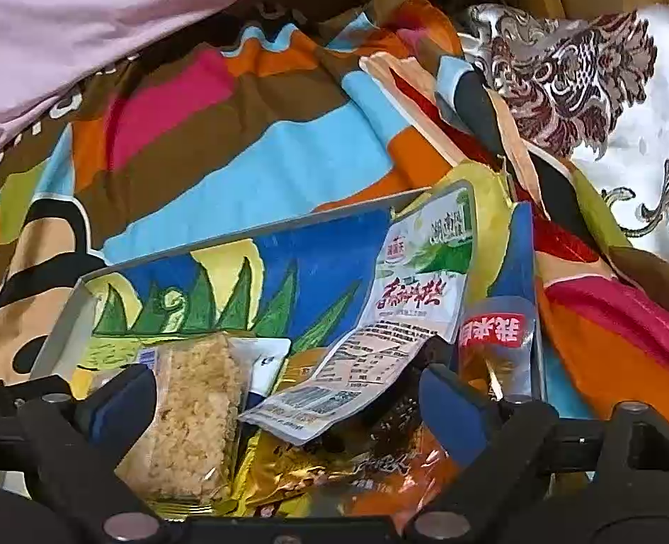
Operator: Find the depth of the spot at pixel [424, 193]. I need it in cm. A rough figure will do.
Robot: Close to 30cm.
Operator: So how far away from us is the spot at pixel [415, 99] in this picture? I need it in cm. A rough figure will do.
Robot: Estimated at 41cm.
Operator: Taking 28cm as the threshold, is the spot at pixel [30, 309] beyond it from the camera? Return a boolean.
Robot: true
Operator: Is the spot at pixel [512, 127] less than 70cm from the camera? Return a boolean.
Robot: true
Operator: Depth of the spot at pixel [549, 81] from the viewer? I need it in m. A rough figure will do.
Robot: 0.35m or so.
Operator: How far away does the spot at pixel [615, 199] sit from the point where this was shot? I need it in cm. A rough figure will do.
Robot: It's roughly 26cm from the lens.
